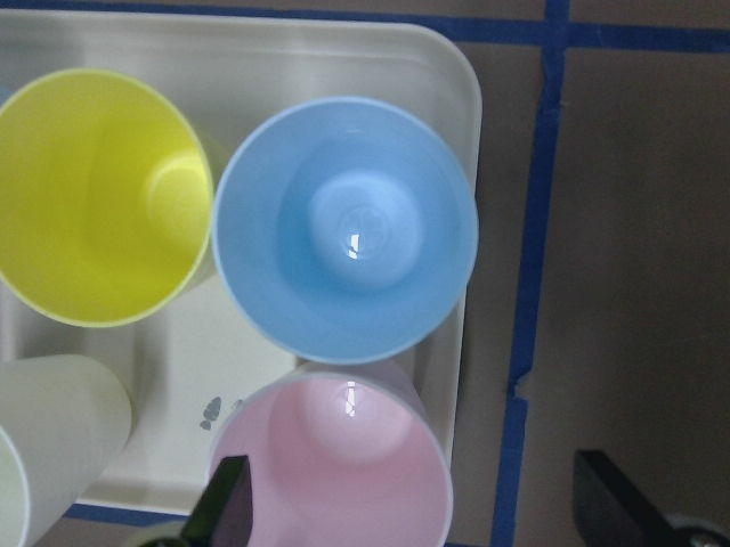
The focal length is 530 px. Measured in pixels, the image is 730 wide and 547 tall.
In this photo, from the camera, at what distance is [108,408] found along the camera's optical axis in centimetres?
23.2

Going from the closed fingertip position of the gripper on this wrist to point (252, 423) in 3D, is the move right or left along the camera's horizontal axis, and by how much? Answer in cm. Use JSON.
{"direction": "left", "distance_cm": 5.6}

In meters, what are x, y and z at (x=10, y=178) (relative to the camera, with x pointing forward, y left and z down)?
(0.170, 0.115, -0.031)

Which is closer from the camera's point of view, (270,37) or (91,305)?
(91,305)

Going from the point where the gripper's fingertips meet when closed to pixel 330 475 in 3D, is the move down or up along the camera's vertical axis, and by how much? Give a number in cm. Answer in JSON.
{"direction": "down", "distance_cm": 3.3}

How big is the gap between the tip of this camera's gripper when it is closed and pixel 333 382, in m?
0.09

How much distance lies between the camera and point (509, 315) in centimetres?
23.8

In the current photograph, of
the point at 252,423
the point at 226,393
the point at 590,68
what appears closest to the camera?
the point at 252,423

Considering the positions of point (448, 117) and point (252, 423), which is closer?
point (252, 423)

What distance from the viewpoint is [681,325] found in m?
0.23

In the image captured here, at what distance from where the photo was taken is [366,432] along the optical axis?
24.5cm

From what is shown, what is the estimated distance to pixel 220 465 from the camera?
0.449 ft

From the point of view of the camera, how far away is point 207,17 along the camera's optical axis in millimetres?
226

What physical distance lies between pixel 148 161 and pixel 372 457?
6.57 inches

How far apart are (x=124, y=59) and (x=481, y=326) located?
200mm

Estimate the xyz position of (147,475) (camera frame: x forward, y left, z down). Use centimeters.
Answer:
(25.6, 10.7, 9.7)

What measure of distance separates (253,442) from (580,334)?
147 millimetres

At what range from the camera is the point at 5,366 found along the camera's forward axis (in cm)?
20.9

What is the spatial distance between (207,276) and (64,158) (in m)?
0.07

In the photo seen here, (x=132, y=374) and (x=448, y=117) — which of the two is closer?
(x=448, y=117)

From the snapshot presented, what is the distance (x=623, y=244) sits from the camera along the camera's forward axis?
0.757 feet

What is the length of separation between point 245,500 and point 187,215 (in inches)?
5.53

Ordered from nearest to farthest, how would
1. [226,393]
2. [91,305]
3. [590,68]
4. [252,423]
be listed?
[91,305]
[252,423]
[590,68]
[226,393]

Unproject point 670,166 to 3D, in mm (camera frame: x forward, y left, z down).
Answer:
(226, -129, -47)

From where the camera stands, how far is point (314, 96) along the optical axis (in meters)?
0.23

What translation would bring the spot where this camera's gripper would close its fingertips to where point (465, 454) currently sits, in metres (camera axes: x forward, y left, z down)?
(0.085, -0.033, 0.026)
